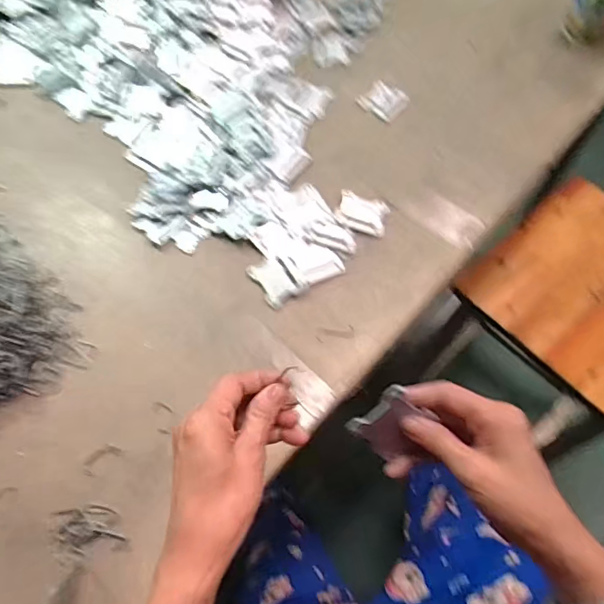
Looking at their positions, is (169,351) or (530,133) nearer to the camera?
(169,351)

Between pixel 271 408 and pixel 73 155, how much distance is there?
0.455 m

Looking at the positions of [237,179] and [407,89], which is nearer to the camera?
[237,179]

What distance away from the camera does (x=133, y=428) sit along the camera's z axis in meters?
0.456

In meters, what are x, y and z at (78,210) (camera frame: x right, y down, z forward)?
(-0.256, -0.104, 0.568)

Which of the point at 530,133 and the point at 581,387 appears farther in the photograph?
the point at 581,387

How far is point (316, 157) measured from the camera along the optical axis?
587 millimetres

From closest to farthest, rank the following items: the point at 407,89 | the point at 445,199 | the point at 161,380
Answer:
the point at 161,380 → the point at 445,199 → the point at 407,89

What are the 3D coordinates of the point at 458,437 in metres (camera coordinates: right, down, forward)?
(0.105, 0.091, 0.331)

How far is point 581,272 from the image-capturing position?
2.279ft

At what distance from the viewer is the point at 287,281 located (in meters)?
0.507

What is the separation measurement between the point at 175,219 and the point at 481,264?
0.433 m

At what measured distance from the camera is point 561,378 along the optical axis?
2.102 ft

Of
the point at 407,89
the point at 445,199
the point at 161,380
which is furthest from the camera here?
the point at 407,89

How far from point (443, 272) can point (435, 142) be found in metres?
0.182

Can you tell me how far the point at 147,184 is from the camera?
1.870 feet

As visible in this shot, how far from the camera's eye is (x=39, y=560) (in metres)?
0.405

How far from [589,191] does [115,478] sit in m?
0.752

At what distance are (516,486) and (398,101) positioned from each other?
48.8cm

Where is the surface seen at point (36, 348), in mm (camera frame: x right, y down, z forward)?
(-254, 45, 474)

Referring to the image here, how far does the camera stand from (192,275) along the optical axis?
0.524 meters

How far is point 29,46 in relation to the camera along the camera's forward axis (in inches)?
26.62

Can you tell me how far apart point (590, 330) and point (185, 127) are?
588 mm
